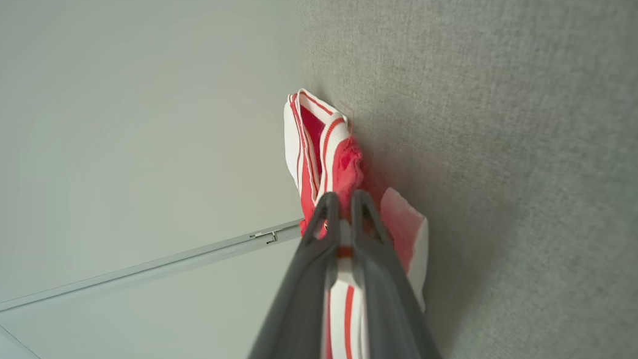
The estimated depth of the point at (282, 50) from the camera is 0.635 metres.
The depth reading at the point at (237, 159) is 0.731 metres.
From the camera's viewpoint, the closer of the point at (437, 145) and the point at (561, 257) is the point at (561, 257).
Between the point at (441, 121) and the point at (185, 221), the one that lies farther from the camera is the point at (185, 221).
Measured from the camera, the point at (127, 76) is 0.570 metres away.
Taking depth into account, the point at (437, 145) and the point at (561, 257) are 0.062 metres apart.
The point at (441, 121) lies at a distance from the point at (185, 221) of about 0.764 metres.
